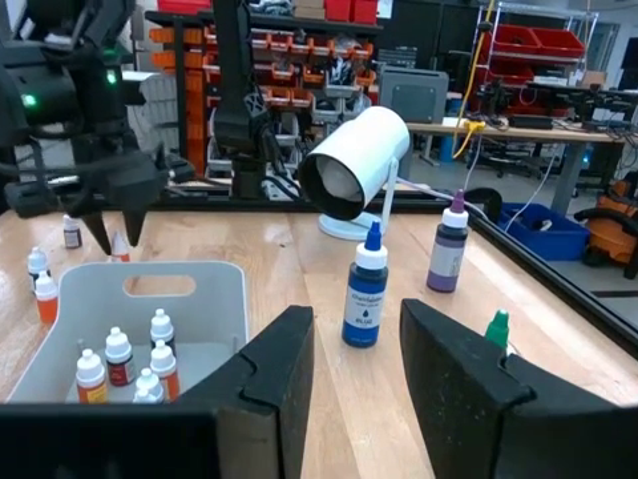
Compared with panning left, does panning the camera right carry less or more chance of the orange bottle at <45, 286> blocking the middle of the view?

less

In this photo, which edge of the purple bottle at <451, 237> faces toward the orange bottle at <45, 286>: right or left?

left

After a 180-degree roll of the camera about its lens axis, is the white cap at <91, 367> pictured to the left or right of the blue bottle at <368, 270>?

right

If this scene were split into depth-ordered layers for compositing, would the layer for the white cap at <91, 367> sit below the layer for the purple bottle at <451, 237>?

no

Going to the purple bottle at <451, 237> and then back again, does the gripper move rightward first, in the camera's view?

yes

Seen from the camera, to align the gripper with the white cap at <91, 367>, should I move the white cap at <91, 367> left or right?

right

